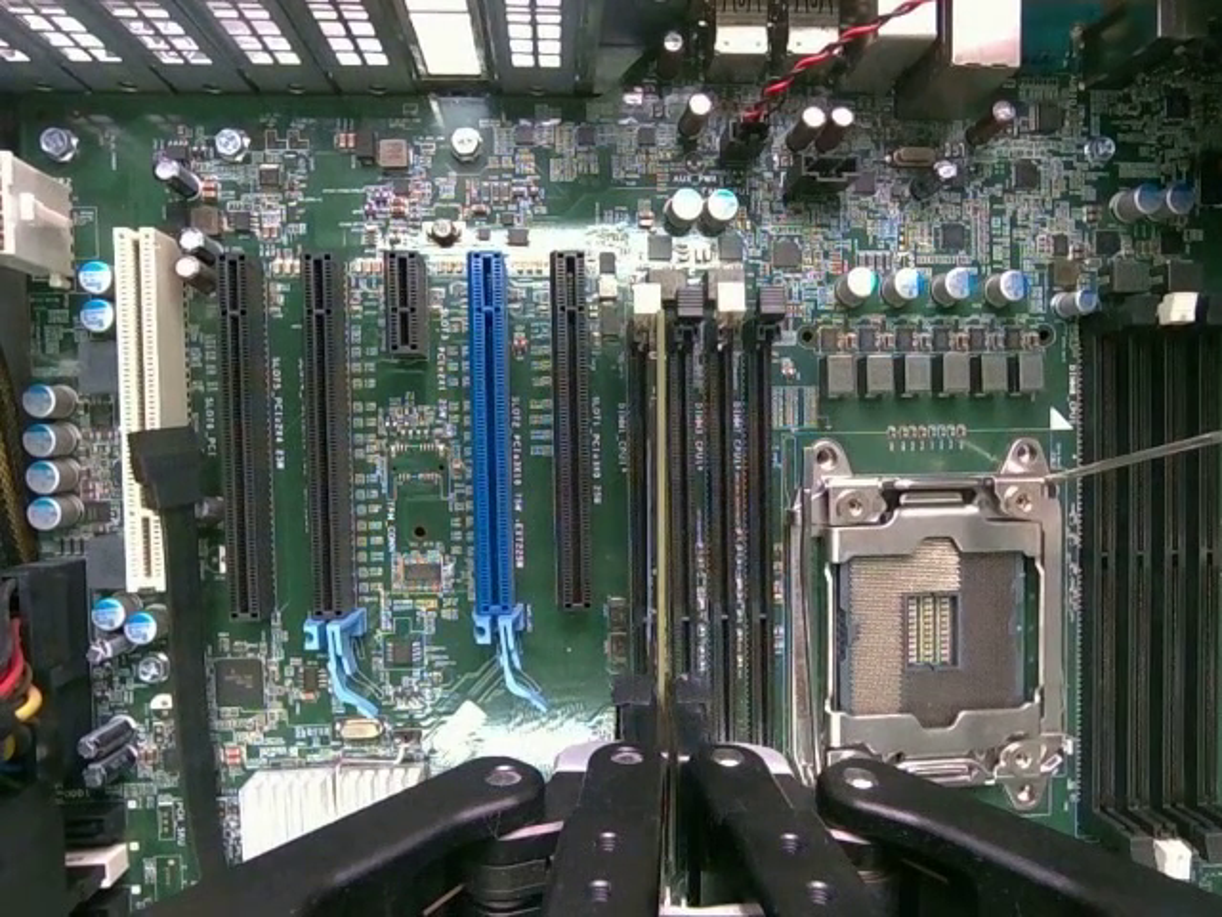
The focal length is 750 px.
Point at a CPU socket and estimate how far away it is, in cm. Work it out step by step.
Location: (930, 583)
Endpoints: (797, 626), (1061, 622)
Apparent size = sqrt((1061 - 797)**2 + (626 - 622)**2) = 264 px
Real size ~ 7.5 cm
Depth = focal length * real size / apparent size = 750 * 7.5 / 264 = 21.3 cm
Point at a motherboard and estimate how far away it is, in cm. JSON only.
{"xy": [569, 396], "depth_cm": 19.2}
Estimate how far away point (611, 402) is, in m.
0.196
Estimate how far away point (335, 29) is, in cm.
16.2
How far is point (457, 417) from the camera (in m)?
0.194
